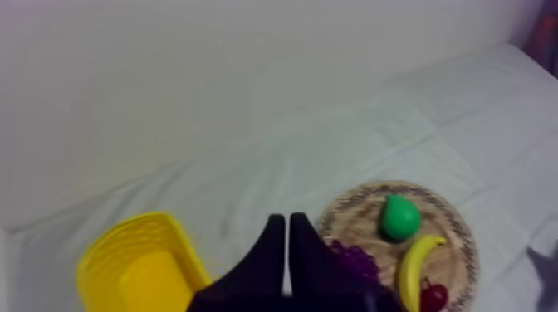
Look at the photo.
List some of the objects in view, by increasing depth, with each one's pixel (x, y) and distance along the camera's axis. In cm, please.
yellow banana: [409, 275]; 46.5 cm
purple grape bunch: [354, 257]; 47.9 cm
green fruit: [401, 218]; 51.4 cm
yellow plastic basket: [146, 262]; 52.7 cm
round patterned plate: [352, 219]; 57.2 cm

